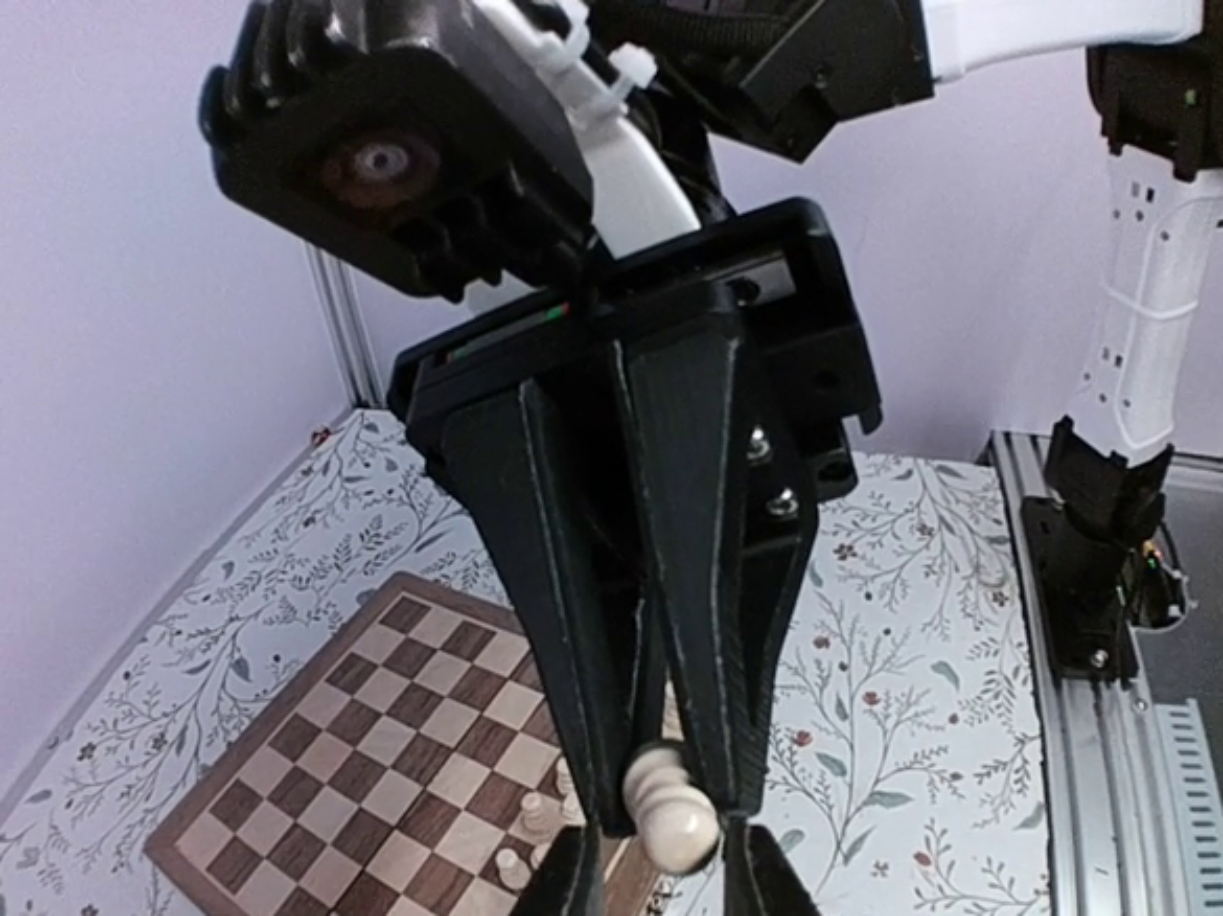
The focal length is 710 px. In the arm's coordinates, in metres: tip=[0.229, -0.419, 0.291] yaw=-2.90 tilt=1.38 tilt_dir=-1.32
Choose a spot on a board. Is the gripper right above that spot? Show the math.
Board: at (341, 837)
Where the gripper would land: (665, 852)
Gap right in the image ~ -0.196 m
Gap up in the image ~ 0.116 m
Image right, in the arm's axes = (cos(yaw), sin(yaw)) = (cos(-2.90), sin(-2.90)) = (-0.971, -0.239)
Image up, in the arm's axes = (-sin(yaw), cos(yaw)) = (0.239, -0.971)
Move = gap right * image right + gap up * image up = -0.196 * (-0.971, -0.239) + 0.116 * (0.239, -0.971) = (0.218, -0.066) m
Target = tip + move = (0.229, -0.419) + (0.218, -0.066) = (0.447, -0.485) m
Length of the move = sqrt(0.218**2 + (-0.066)**2) = 0.228 m
Lined up (within 0.02 m)? 0.228 >= 0.02, so no
